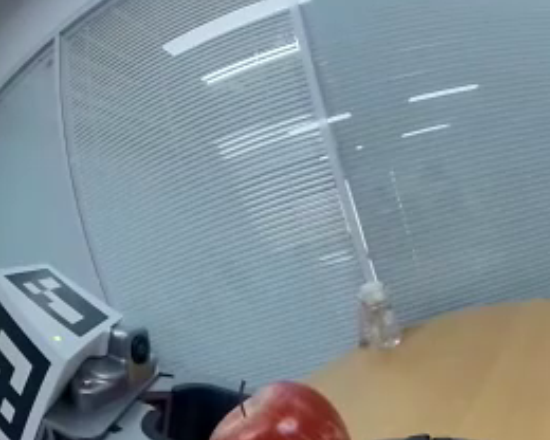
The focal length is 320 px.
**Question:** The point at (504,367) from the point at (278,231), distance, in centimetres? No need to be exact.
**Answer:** 82 centimetres

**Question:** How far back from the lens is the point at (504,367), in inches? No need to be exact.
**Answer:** 17 inches

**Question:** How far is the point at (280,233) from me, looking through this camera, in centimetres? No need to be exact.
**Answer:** 111 centimetres

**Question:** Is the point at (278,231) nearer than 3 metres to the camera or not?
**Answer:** Yes

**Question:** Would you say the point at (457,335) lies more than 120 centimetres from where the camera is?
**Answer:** No

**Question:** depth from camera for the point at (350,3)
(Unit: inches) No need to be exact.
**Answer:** 41 inches

